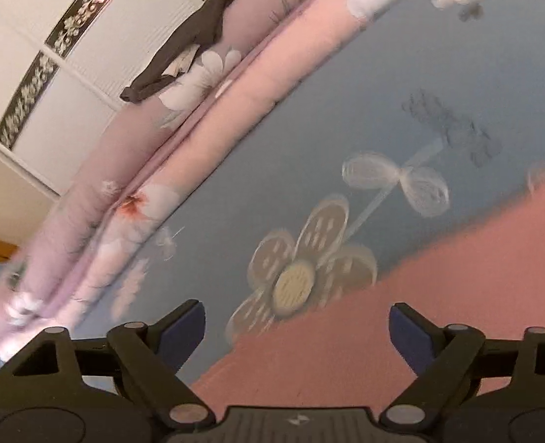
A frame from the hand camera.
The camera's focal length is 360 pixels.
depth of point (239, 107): 0.624 meters
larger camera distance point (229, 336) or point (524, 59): Point (229, 336)
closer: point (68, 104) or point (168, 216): Point (168, 216)
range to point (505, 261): 0.195 meters
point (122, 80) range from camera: 1.962 meters
